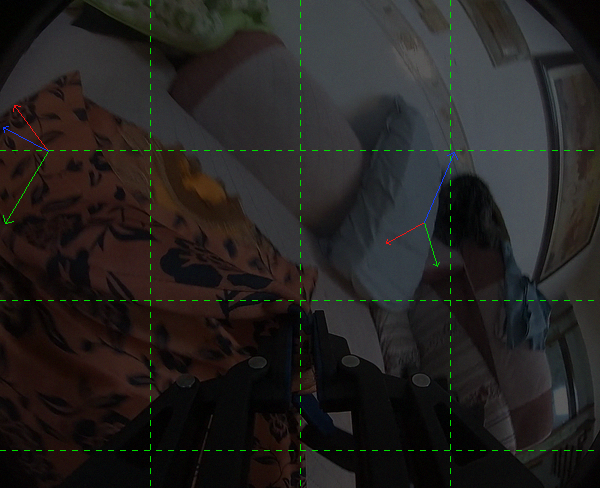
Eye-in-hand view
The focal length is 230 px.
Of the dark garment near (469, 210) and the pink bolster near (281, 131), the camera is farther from the dark garment.
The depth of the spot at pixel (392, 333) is 61.9 cm.
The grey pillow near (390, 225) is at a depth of 46.3 cm.
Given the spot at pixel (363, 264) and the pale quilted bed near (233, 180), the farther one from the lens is the spot at pixel (363, 264).
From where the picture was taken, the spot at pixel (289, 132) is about 41.9 cm away.
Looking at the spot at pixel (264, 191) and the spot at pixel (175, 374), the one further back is the spot at pixel (264, 191).
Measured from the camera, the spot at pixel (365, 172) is 52.8 cm away.
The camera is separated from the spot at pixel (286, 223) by 47.8 cm.
